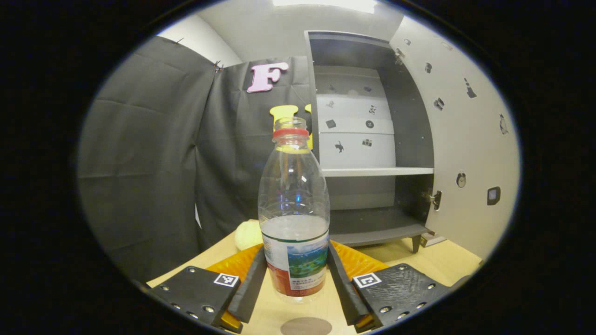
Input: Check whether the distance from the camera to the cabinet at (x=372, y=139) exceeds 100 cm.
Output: no
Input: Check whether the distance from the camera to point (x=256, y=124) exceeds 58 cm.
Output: yes
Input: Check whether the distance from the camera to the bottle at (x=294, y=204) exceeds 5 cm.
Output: yes
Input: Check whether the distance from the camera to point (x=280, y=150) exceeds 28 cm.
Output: no
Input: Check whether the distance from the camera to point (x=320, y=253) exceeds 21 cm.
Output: no
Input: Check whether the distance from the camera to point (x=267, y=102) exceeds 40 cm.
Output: yes
